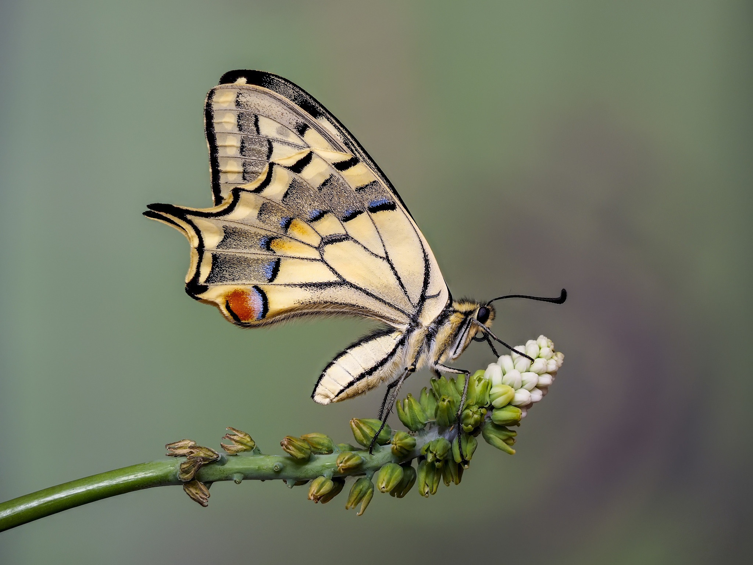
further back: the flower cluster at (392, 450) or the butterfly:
The butterfly.
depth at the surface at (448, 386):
9.0 cm.
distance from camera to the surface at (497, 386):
8.7 cm.
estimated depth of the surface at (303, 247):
10.2 cm.
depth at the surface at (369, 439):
8.4 cm.
